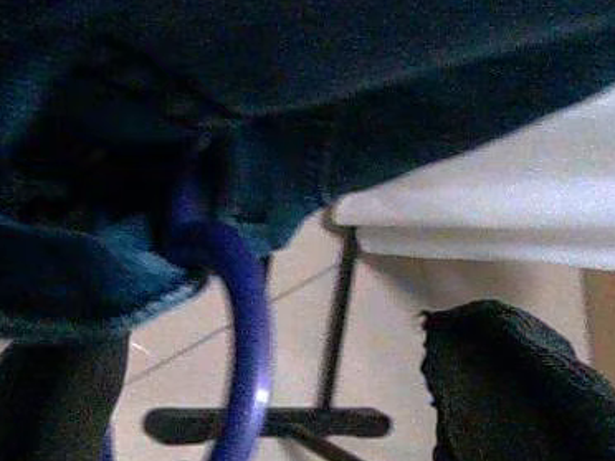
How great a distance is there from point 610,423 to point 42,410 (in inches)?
2.39

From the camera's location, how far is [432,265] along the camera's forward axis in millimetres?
999

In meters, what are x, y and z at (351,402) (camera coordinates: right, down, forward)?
(0.058, 0.236, 0.911)

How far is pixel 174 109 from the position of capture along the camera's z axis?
3.15 inches

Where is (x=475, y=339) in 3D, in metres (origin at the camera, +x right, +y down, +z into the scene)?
(0.022, 0.015, 0.093)

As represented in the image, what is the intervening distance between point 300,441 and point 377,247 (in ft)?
0.86

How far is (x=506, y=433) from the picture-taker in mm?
81

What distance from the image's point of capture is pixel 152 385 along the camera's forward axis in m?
0.73

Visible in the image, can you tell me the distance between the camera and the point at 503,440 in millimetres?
82

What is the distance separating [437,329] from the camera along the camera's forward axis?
4.04 inches

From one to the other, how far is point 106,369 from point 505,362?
5.1cm

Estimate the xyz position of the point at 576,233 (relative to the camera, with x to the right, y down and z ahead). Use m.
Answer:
(0.228, 0.004, 0.601)

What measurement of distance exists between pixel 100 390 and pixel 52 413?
11mm

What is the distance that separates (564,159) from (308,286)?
1.221 ft

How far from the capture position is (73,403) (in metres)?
0.07

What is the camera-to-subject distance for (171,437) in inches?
28.76

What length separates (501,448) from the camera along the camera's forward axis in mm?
82
